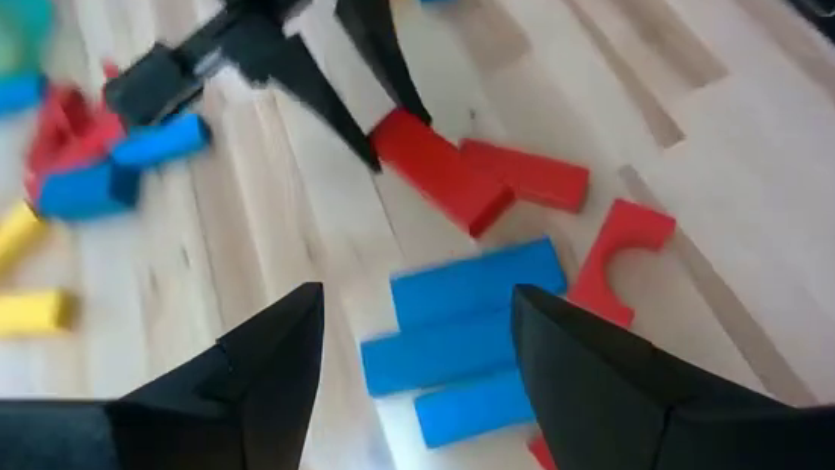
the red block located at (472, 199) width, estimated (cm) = 2.4
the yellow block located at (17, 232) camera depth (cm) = 36.2
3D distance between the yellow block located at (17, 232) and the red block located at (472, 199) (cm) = 34.9
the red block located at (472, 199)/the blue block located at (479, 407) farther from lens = blue block
